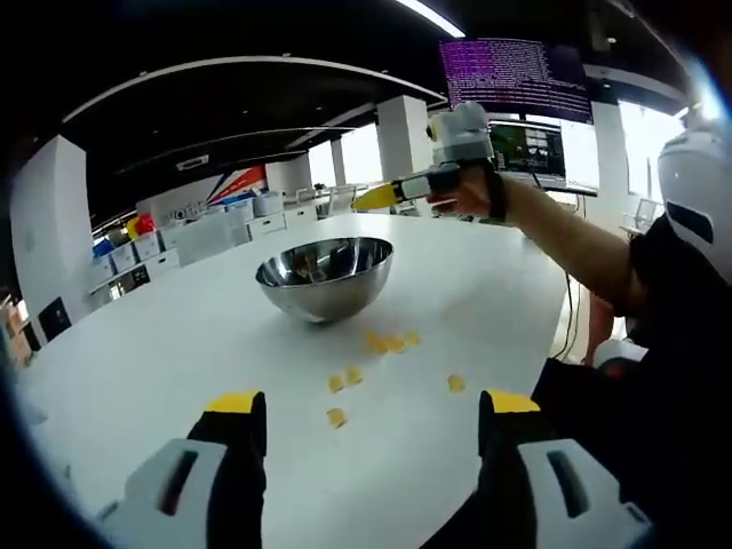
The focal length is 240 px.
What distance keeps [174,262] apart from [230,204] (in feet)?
2.641

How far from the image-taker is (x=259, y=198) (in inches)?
87.31

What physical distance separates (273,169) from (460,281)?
7.124 meters

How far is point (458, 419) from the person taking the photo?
17.4cm

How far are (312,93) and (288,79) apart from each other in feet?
2.481

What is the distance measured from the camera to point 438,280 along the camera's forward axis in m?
0.436

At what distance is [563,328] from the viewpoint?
118.7 centimetres

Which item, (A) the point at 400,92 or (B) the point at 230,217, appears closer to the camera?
(B) the point at 230,217

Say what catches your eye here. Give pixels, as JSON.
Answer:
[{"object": "steel bowl", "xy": [326, 275]}]

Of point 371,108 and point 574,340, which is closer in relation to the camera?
point 574,340

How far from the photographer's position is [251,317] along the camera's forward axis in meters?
0.389

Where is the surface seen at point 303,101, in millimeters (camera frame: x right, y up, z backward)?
(-1284, 3238, -3398)

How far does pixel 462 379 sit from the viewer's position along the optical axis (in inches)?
8.54

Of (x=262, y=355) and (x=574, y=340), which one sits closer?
(x=262, y=355)

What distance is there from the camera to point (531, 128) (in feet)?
2.159

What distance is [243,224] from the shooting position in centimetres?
124.7

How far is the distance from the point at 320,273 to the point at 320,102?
4.740m

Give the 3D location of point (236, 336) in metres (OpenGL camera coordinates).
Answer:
(-0.221, -0.092, -0.335)
